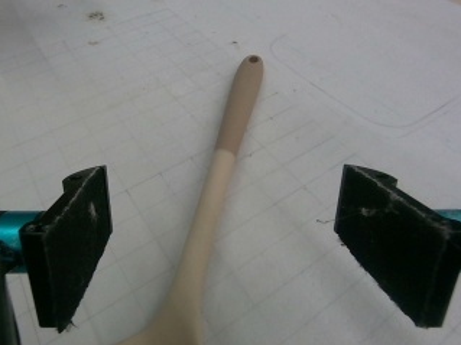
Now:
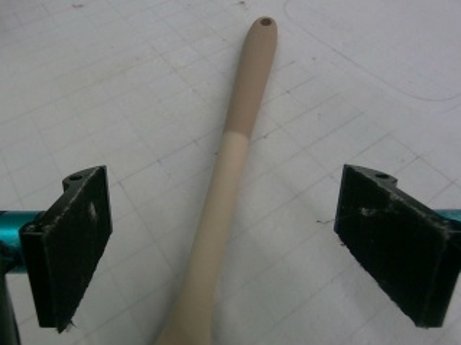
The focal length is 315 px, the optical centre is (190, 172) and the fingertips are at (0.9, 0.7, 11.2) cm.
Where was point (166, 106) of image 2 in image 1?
[168, 128]
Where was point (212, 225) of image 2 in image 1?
[203, 225]
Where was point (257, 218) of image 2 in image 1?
[241, 221]
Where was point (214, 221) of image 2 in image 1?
[205, 222]
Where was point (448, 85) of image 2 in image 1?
[407, 114]
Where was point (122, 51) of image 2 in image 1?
[130, 81]
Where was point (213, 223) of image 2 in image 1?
[204, 223]
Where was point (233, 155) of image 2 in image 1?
[221, 169]
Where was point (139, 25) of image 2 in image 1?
[146, 60]
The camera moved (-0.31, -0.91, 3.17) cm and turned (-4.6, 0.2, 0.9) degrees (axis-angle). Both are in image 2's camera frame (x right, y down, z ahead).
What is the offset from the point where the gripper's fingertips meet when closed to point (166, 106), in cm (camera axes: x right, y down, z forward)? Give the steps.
Same point in image 1: (168, 128)
Lens distortion: small
Without the rotation = (168, 128) rotated by (4.6, -0.2, -0.9) degrees = (166, 102)
Parallax in y = 102 - 106 = -4 px, too small to triangulate
Estimated depth: about 19.5 cm
Right of the camera = (x - centre x) * depth / focal length = (166 - 190) * 19.5 / 315 = -1.5 cm
Down from the camera = (y - centre y) * depth / focal length = (106 - 172) * 19.5 / 315 = -4.1 cm
From the fingertips = (right, down, depth) - fingertips = (-1.5, -4.1, 19.5) - (0.9, 0.7, 11.2) = (-2.4, -4.8, 8.3) cm
Between the fingers? no
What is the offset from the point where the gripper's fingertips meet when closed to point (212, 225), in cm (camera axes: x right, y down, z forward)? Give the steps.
Same point in image 1: (203, 225)
Lens distortion: small
Without the rotation = (203, 225) rotated by (4.6, -0.2, -0.9) degrees = (202, 199)
Parallax in y = 199 - 225 = -26 px
Pixels from centre = 199 - 172 = 27 px
Depth = (focal length * move down - pixels from centre * move ahead) / parallax = (315 * (-0.91) - 27 * 3.17) / (-26) = (-286.65 - 85.59) / (-26) = -372.24 / (-26) = 14.3 cm
Right of the camera = (x - centre x) * depth / focal length = (212 - 190) * 14.3 / 315 = 1.0 cm
Down from the camera = (y - centre y) * depth / focal length = (225 - 172) * 14.3 / 315 = 2.4 cm
From the fingertips = (right, down, depth) - fingertips = (1.0, 2.4, 14.3) - (0.9, 0.7, 11.2) = (0.1, 1.7, 3.1) cm
Between the fingers? no
